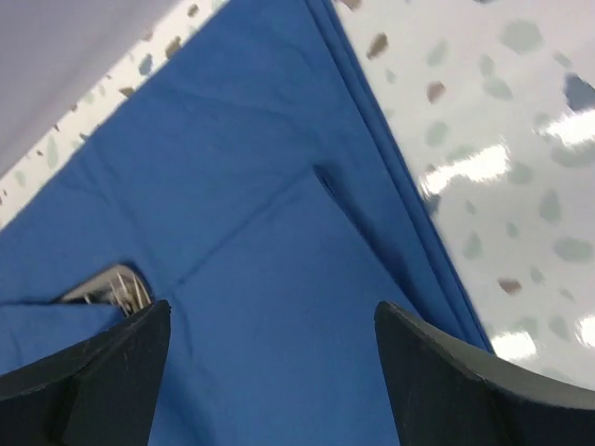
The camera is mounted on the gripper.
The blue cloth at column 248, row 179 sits 18 centimetres from the gripper's fingertips.
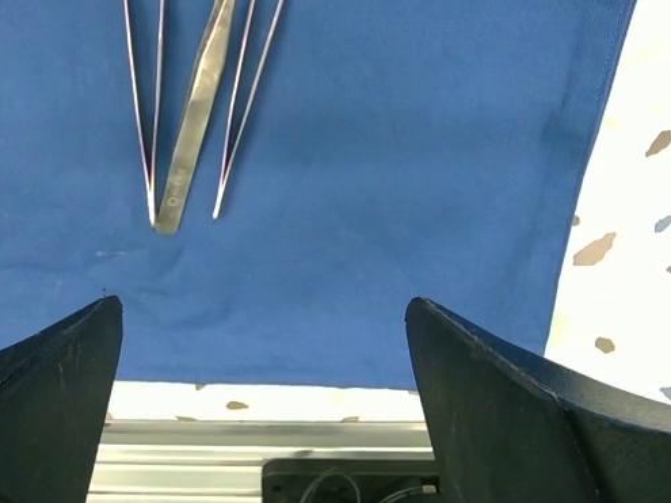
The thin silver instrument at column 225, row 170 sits 9 centimetres from the gripper's fingertips.
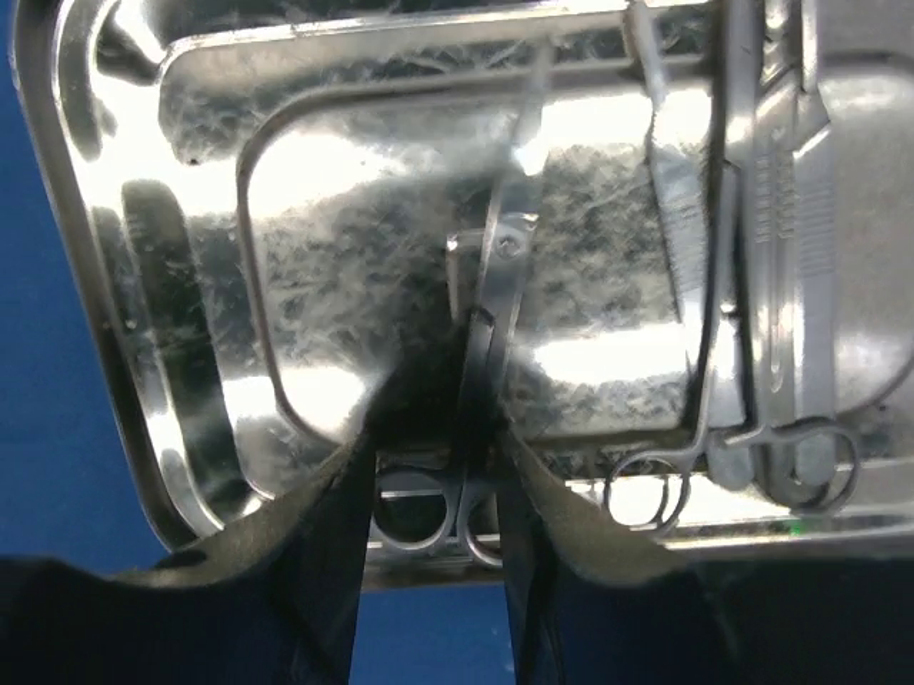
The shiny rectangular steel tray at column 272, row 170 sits 8 centimetres from the gripper's fingertips.
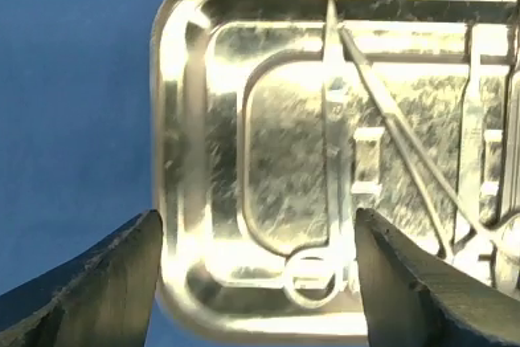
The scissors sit 10 centimetres from the gripper's fingertips.
